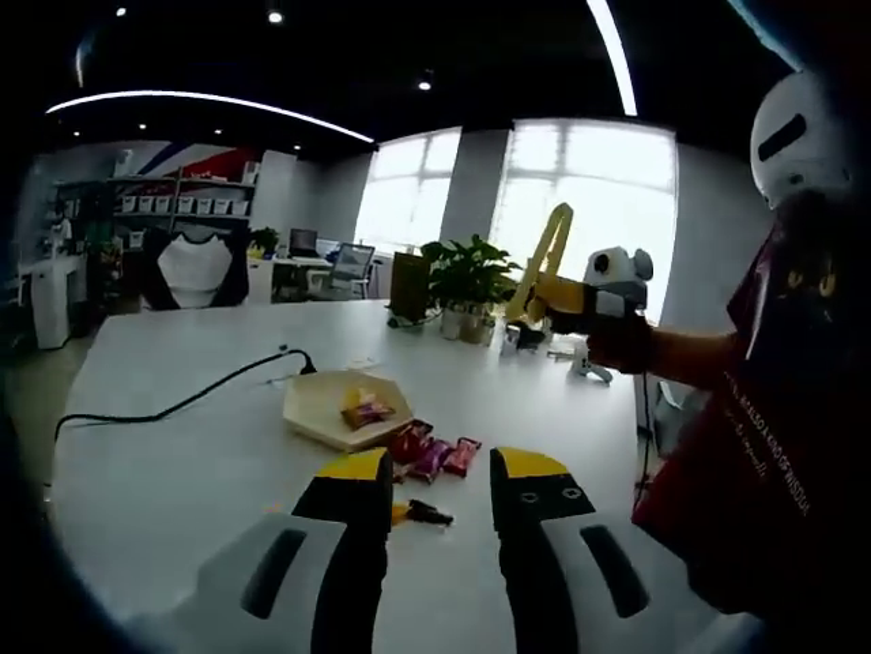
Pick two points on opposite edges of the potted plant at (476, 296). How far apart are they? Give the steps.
Physical size ≈ 34.5 cm
Edges: (467, 245), (484, 339)
Apparent size = √((484 - 467)² + (339 - 245)²) = 96 px
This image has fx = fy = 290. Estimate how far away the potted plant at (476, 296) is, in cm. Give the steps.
Distance = focal length × physical size / apparent size = 290 × 34.5 / 96 = 104.2 cm
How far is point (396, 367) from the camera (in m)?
0.653
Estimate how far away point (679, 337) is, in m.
0.263
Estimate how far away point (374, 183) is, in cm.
370.5
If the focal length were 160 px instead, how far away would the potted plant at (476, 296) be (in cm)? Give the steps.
Distance = focal length × physical size / apparent size = 160 × 34.5 / 96 = 57.5 cm
